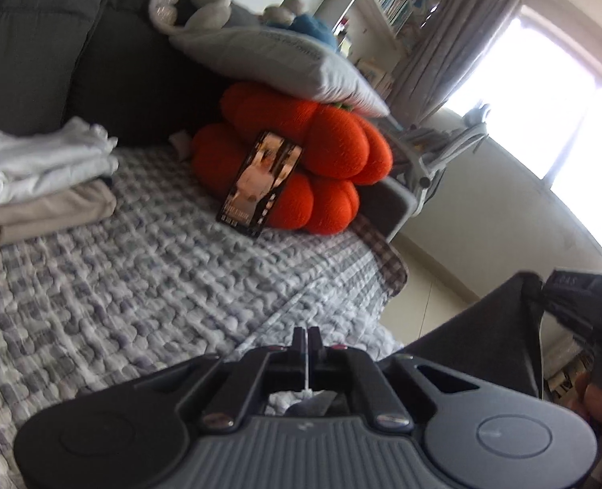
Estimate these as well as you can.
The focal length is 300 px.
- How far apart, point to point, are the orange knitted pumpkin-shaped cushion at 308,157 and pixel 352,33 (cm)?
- 143.5 cm
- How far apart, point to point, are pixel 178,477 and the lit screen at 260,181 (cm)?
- 40.9 cm
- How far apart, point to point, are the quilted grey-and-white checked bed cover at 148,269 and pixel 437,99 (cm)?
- 195.5 cm
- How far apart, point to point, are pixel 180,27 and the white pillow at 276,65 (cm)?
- 25.4 cm
